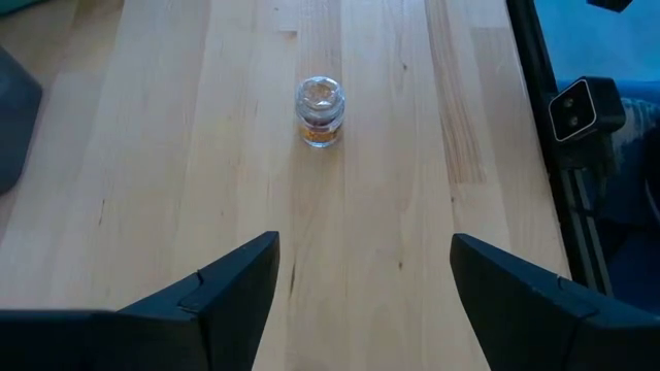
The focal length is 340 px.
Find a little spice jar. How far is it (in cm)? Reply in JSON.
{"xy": [320, 92], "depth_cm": 26.3}
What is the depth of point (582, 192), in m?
0.298
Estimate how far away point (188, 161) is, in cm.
30.1
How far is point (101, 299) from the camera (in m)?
0.260
